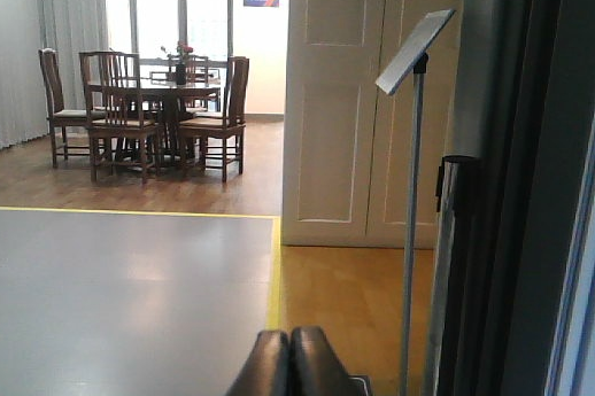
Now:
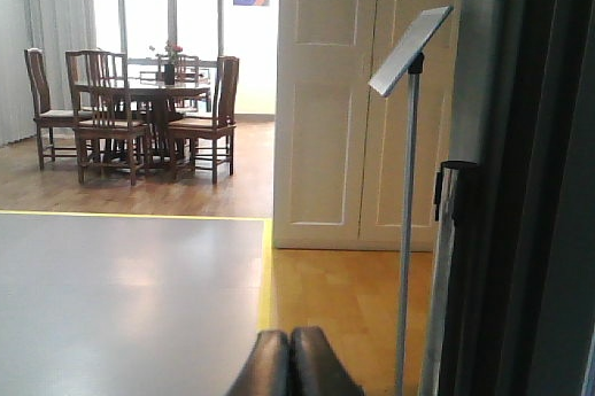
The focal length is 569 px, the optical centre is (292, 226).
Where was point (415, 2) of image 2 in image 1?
[422, 4]
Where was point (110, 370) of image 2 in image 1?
[124, 360]
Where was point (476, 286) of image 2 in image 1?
[475, 275]
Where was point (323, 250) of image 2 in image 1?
[330, 247]
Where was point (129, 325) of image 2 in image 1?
[141, 317]
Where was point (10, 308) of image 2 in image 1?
[27, 300]
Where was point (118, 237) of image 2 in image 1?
[130, 233]
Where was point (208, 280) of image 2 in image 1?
[218, 275]
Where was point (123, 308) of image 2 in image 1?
[136, 301]
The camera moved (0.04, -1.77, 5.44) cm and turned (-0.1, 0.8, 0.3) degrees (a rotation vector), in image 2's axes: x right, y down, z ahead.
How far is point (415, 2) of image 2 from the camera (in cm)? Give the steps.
Same point in image 1: (422, 4)
Lens distortion: small
With the camera's turn undone = (422, 4) rotated by (0.1, -0.8, -0.3) degrees = (413, 3)
Parallax in x = 413 - 415 = -2 px, too small to triangulate
Depth by eye ≈ 257.1 cm
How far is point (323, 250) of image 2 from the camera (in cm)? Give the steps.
Same point in image 1: (330, 247)
Lens distortion: small
With the camera's turn undone = (330, 247) rotated by (0.1, -0.8, -0.3) degrees = (322, 246)
Parallax in y = 246 - 250 = -4 px, too small to triangulate
Depth by eye ≈ 290.4 cm
